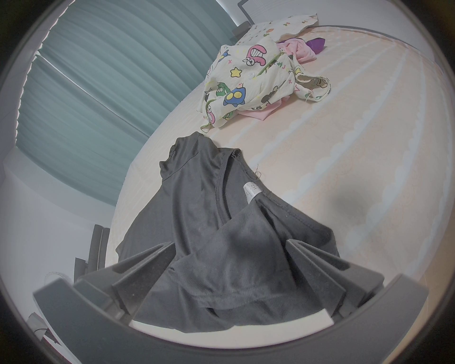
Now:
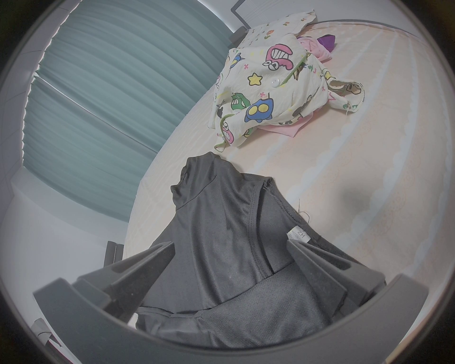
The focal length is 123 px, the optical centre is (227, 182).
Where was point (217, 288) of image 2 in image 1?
[188, 240]
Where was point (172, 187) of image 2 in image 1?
[160, 162]
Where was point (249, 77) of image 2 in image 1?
[231, 70]
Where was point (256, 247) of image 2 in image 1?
[221, 201]
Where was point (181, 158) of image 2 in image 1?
[171, 139]
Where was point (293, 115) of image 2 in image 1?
[262, 101]
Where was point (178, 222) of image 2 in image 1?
[163, 191]
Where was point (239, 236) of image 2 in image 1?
[209, 194]
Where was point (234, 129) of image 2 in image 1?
[215, 112]
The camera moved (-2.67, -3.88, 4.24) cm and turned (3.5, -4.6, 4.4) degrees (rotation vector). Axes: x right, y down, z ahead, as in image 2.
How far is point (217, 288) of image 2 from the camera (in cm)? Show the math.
Same point in image 1: (188, 240)
Lens distortion: too large to triangulate
Depth by eye ≈ 14.0 cm
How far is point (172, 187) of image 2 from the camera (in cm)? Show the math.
Same point in image 1: (160, 162)
Lens distortion: too large to triangulate
Depth by eye ≈ 33.4 cm
